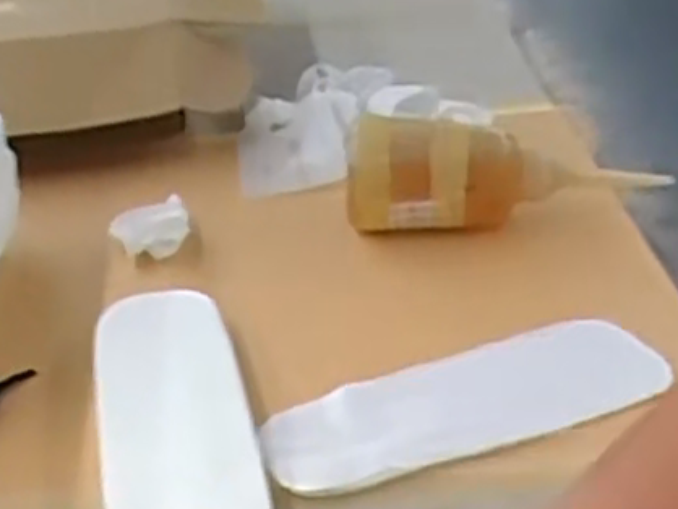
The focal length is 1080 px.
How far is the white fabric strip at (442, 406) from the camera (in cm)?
50.2
